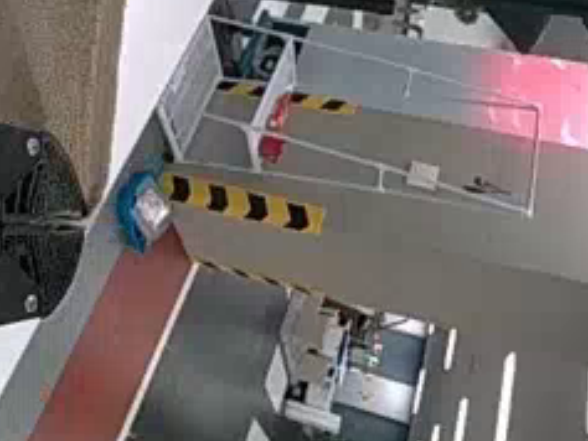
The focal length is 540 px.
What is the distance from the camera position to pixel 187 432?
3881mm

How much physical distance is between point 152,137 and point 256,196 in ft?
1.712

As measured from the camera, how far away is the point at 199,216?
2.546 metres

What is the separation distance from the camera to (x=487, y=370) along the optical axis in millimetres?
7477

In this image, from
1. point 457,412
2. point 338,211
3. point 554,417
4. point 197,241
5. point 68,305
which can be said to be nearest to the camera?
point 68,305

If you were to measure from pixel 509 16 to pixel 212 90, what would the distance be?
1.342m

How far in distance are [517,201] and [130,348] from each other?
190.7 cm

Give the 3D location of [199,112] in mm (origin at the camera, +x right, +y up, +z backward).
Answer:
(-450, 511, -2534)

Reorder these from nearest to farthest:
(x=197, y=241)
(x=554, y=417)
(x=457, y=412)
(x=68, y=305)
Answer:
(x=68, y=305) < (x=197, y=241) < (x=554, y=417) < (x=457, y=412)

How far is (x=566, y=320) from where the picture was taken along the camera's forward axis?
7.791 feet

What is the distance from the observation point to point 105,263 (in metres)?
2.211

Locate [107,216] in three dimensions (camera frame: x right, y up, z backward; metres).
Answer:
(-0.752, 0.015, -2.134)

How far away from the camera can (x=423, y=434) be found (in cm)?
1119.4

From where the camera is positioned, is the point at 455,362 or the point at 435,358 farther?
the point at 435,358

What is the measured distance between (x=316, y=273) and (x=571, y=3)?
5.141 ft

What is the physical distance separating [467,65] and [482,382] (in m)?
5.969

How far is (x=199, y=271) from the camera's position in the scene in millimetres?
3367

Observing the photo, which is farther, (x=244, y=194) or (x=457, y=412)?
(x=457, y=412)

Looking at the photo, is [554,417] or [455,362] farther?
[455,362]

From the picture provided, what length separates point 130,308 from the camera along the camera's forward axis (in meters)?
2.540

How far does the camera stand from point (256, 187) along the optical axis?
240.3 centimetres

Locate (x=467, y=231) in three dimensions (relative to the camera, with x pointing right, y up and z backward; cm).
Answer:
(70.3, -4.6, -223.1)

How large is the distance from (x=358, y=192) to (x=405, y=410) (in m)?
12.163
